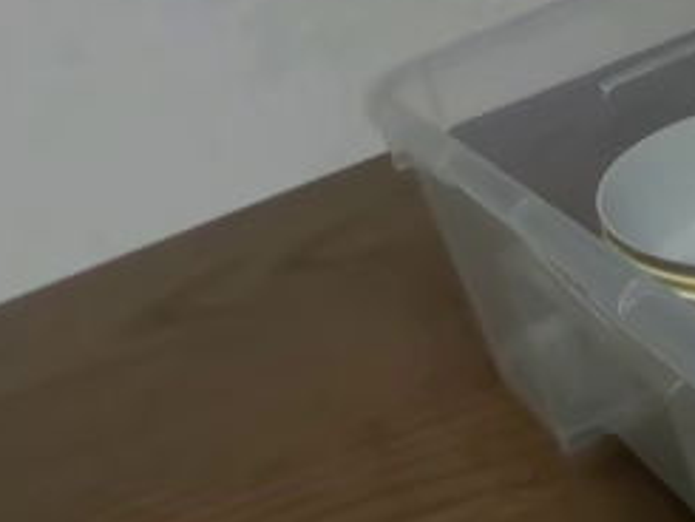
Where along the depth axis is point (x=276, y=140), counting from the camera? (in cm) Just the number.
=> 62
What's the distance to the container seen at (x=619, y=293) from the camera position? (in cm) Just the number.
=> 19
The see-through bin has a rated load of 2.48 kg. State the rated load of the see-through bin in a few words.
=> 2.48 kg
What's the camera depth reading for point (x=668, y=26)? (in cm) Just the number.
=> 37
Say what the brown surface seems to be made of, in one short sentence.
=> It seems to be made of wood or a wood-look material.
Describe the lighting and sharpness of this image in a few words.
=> Dim lighting, slightly blurry
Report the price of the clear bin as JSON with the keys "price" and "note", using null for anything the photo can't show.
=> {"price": null, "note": "The price can't be told from the photo."}
